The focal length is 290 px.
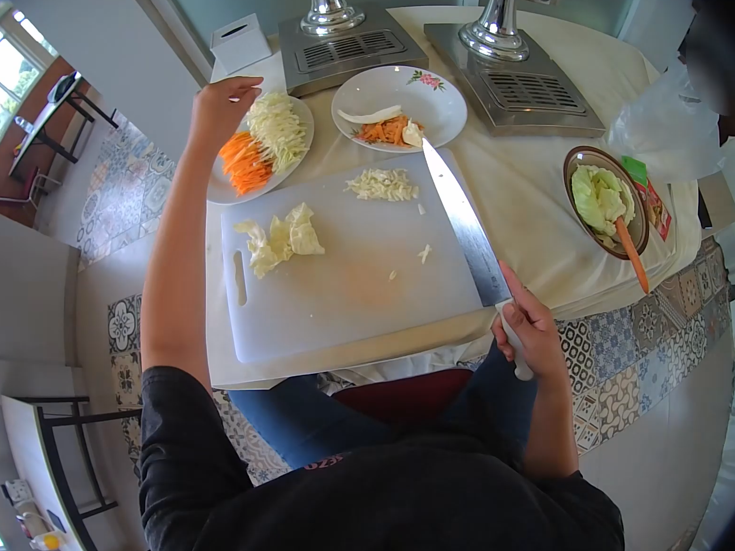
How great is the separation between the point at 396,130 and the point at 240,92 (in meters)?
0.216

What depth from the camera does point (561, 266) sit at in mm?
337

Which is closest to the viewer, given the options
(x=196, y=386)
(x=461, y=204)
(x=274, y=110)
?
(x=196, y=386)

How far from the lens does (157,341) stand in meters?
0.223

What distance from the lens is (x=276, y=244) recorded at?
0.360 meters

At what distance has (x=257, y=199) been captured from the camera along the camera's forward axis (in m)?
0.390

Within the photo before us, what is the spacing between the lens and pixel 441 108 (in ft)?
1.279

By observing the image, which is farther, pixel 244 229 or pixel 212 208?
pixel 212 208

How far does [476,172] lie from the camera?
1.236ft

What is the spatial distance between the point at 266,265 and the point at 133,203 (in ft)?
5.954

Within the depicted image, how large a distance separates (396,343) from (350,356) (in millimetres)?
56

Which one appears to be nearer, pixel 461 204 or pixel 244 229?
pixel 461 204

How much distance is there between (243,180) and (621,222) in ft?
1.863

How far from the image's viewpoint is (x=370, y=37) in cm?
43.6

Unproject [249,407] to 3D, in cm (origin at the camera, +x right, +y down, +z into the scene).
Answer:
(-20.6, 23.3, 44.7)

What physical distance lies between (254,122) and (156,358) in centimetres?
34.9

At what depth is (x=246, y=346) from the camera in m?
0.345

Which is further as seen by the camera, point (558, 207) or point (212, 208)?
point (212, 208)

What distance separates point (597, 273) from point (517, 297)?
0.185 metres

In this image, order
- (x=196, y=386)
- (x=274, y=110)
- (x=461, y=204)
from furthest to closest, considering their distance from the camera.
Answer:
(x=274, y=110), (x=461, y=204), (x=196, y=386)

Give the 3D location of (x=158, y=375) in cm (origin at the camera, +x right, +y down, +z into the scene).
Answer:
(-19.5, 9.3, 20.9)

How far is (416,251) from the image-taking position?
34.9 cm

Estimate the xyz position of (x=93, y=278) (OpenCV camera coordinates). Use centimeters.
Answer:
(-185.2, -0.4, 131.4)
